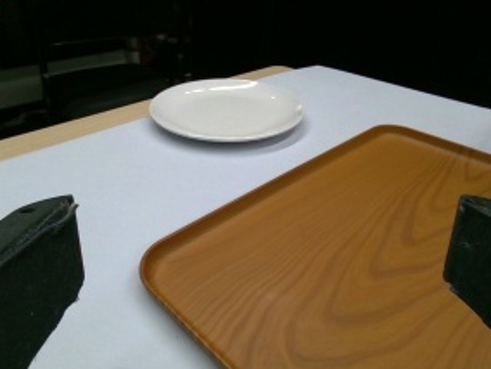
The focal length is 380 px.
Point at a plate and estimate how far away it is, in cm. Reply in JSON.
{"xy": [213, 110], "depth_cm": 50.6}
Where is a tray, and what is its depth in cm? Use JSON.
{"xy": [299, 281], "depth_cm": 26.4}
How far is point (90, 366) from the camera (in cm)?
21.1
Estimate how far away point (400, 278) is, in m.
0.269
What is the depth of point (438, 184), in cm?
37.6
